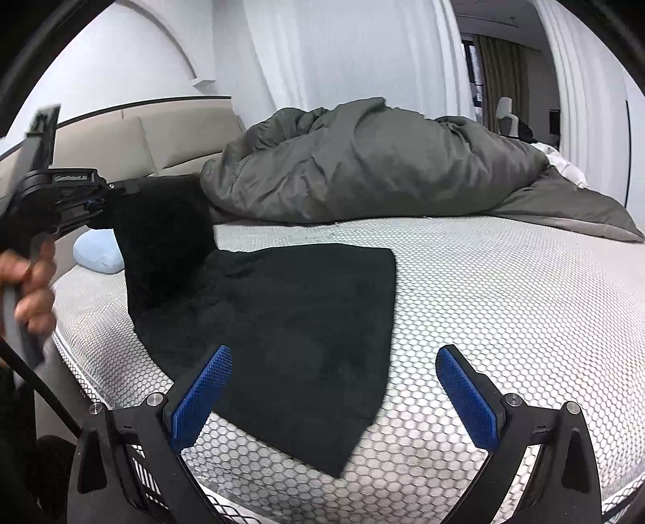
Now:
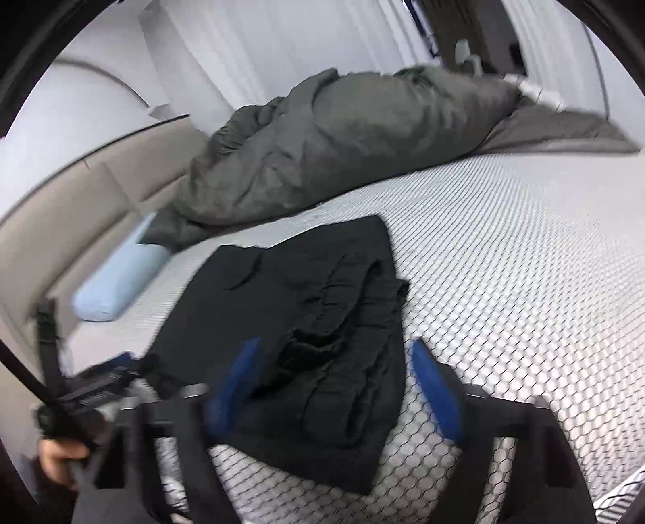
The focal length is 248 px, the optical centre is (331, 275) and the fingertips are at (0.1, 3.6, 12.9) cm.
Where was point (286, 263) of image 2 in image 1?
[293, 268]
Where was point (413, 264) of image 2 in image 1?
[411, 300]
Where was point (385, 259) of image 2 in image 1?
[388, 290]
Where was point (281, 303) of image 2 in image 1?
[281, 304]
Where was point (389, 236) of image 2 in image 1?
[396, 269]
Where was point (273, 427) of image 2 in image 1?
[255, 403]
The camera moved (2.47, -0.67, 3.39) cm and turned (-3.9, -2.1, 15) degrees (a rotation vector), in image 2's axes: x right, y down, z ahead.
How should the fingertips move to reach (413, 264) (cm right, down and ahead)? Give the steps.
Same point in image 1: (411, 300)
Lens distortion: too large to triangulate
Depth by eye ≈ 27.0 cm
Right of the camera ≈ 9.2 cm
Down from the camera ≈ -1.3 cm
Offset = (right, down, depth) - fingertips = (9.2, -1.3, 27.0) - (0.1, 3.6, 12.9) = (9.1, -4.9, 14.1) cm
Between the fingers? no
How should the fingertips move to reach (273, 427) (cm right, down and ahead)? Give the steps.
Same point in image 1: (255, 403)
Lens distortion: too large to triangulate
Depth by eye ≈ 15.4 cm
Right of the camera ≈ -4.3 cm
Down from the camera ≈ 11.1 cm
Offset = (right, down, depth) - fingertips = (-4.3, 11.1, 15.4) - (0.1, 3.6, 12.9) = (-4.4, 7.5, 2.5) cm
Between the fingers? no
